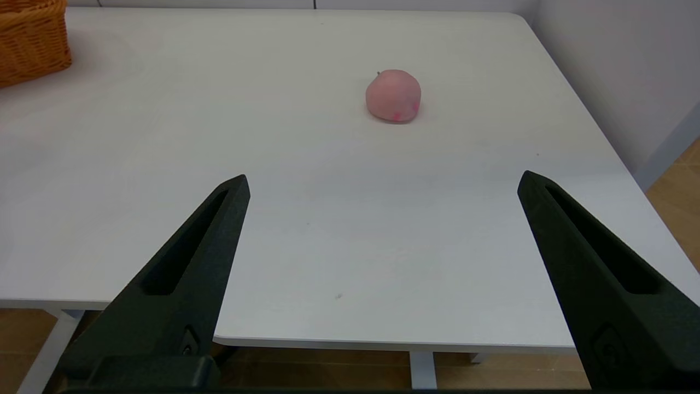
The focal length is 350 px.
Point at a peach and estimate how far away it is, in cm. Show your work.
Position in the image: (393, 94)
Edges: (366, 91), (420, 100)
Span in the image = sqrt((420 - 366)^2 + (100 - 91)^2) = 55 px
Physical span ≈ 6.4 cm
Depth = focal length * physical span / span in the image = 350 * 6.4 / 55 = 40.7 cm
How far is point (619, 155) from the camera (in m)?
0.397
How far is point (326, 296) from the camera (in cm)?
26.6
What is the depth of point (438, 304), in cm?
26.1
